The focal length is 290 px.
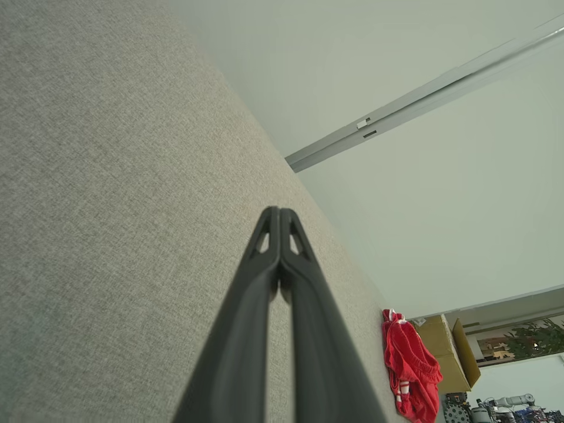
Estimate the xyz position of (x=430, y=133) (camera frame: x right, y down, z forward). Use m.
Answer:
(0.338, -0.178, 0.654)

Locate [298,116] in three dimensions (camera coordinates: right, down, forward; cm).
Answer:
(3.9, -22.0, 65.3)

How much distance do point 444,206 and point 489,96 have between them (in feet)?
0.97

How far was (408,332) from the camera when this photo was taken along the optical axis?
0.51 metres

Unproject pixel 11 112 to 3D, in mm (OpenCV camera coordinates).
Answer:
(-133, -49, 128)

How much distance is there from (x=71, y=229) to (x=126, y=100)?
10.4 centimetres

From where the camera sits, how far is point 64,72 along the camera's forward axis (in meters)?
0.16

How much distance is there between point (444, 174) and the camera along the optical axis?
72.0 centimetres

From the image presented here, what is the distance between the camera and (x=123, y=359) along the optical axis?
143 mm

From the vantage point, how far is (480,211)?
786mm

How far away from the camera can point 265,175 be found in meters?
0.34

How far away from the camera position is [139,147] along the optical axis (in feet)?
0.62

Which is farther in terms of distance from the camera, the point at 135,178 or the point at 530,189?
the point at 530,189

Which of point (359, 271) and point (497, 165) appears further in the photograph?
point (497, 165)

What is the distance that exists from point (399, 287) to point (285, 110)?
74.7cm

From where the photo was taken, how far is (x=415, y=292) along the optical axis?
1.04 meters

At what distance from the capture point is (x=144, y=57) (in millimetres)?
227

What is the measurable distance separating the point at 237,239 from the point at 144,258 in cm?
9.2

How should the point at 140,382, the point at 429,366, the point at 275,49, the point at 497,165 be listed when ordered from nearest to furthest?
the point at 140,382, the point at 429,366, the point at 275,49, the point at 497,165

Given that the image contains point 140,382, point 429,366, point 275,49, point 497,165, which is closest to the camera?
point 140,382

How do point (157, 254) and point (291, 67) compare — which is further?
point (291, 67)

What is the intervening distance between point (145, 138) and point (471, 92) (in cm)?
66.4

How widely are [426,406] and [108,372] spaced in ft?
1.67
